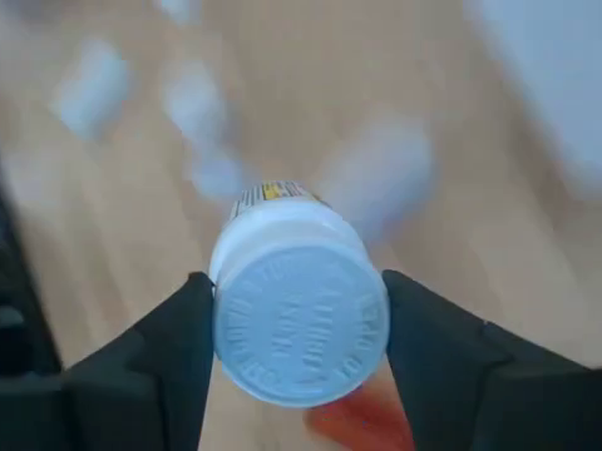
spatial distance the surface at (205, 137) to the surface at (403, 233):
7.4 in
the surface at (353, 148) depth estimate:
12.7 in
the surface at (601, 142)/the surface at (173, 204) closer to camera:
the surface at (601, 142)
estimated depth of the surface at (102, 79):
15.5 in
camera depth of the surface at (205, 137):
14.1 in
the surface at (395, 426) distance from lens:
11.7 in
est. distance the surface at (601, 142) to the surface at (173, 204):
12.5 in
